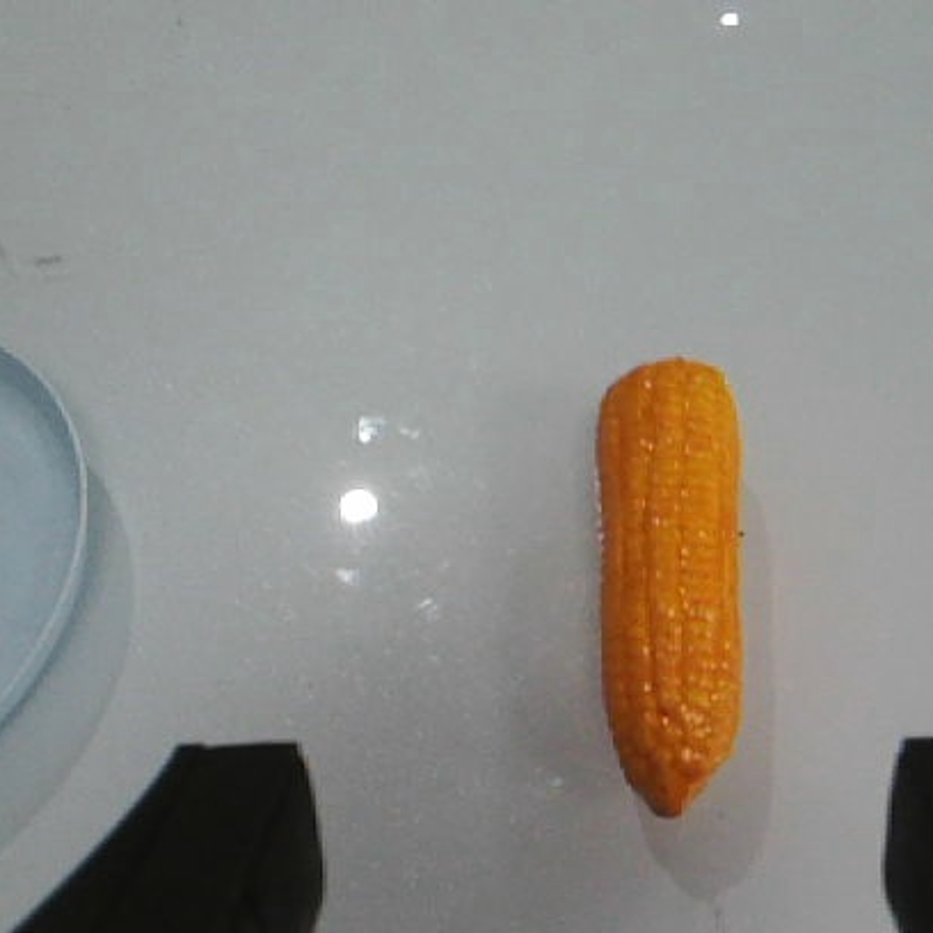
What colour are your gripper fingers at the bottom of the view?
Black
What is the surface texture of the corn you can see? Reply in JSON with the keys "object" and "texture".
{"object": "corn", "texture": "lengthwise rows of bumpy kernels"}
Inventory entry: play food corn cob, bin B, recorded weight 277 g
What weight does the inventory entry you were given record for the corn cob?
The inventory entry records a weight of 277 g.
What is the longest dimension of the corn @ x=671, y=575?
0.135 meters.
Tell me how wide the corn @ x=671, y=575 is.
0.039 meters.
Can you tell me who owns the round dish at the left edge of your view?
I can't tell who owns the dish from this photo.
